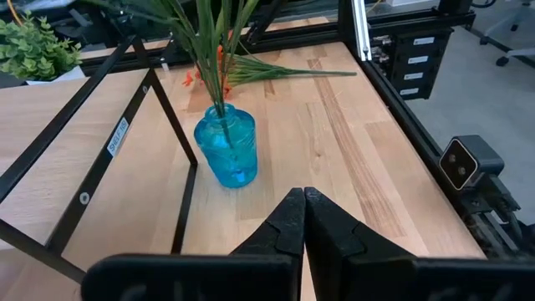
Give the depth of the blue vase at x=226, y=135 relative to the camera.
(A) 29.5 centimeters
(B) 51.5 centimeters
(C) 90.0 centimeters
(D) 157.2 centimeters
(A) 29.5 centimeters
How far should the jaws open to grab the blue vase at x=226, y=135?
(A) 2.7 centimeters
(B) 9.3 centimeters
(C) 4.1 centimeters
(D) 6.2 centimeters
(D) 6.2 centimeters
